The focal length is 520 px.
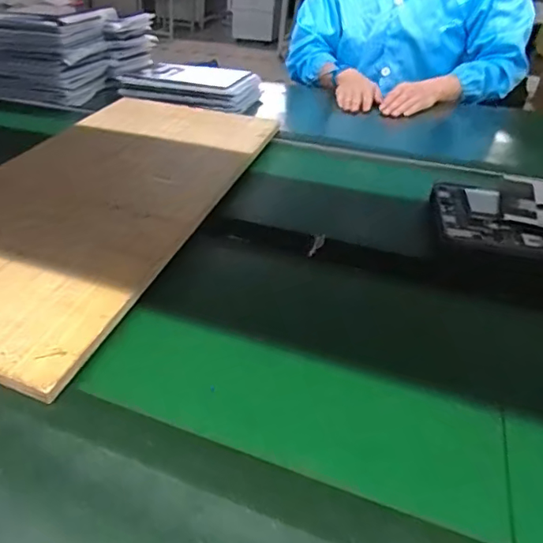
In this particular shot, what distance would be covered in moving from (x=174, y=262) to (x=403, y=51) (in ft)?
3.165

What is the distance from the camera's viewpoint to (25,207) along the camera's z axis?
0.639 metres

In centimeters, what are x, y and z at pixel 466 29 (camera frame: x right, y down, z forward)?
(44.2, -56.6, 126.1)

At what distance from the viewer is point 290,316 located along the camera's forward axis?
1.968 feet

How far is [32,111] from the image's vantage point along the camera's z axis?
102.9 cm

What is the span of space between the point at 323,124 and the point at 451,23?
1.170ft

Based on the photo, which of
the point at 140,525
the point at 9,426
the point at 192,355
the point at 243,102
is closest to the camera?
the point at 140,525

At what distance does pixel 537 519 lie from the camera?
420 mm

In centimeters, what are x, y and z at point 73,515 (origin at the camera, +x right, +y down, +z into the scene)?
(-13.9, 17.1, 35.5)

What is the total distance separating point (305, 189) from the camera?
0.820m

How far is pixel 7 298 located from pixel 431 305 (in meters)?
0.456

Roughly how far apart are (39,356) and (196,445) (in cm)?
16.2

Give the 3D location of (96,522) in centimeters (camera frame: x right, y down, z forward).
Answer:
(-12.2, 17.4, 35.4)

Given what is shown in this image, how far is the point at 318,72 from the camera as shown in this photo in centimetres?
131.4

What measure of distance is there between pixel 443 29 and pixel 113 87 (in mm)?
777

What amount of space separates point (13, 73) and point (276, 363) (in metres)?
0.906

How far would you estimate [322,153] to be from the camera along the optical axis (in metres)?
0.933

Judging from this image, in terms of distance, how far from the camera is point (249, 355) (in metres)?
0.508

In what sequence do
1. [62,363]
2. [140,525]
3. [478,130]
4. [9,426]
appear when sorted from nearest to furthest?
[140,525] < [9,426] < [62,363] < [478,130]

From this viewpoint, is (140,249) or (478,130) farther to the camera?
(478,130)

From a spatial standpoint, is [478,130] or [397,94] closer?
[397,94]

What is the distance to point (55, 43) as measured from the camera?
93.6 centimetres
